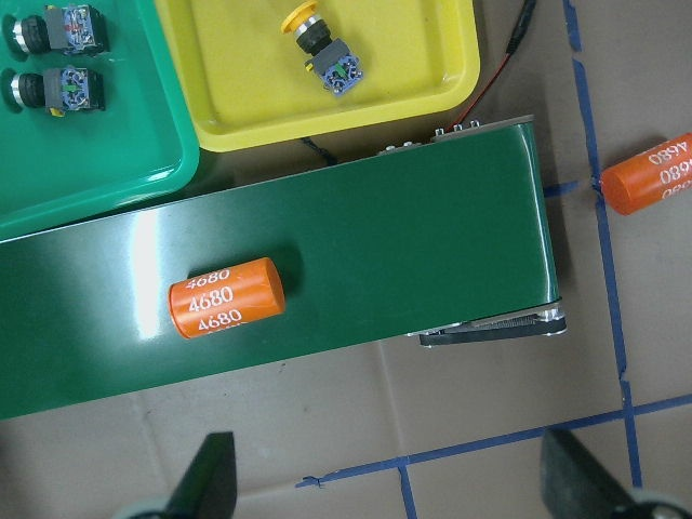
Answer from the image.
Query: Where does the orange cylinder @ (234, 296) lie vertically with respect to the gripper's line of approach, according to the wrist camera? Measure in millimetres.
Result: Up by 8 mm
Query: how far left or right do the fingers have to go to be in line with the orange cylinder @ (234, 296)
Measure in millimetres.
Result: Left by 102 mm
Query: find the forward offset of the orange cylinder @ (234, 296) from the fingertips along the gripper's axis
Measure in millimetres.
Result: About 230 mm
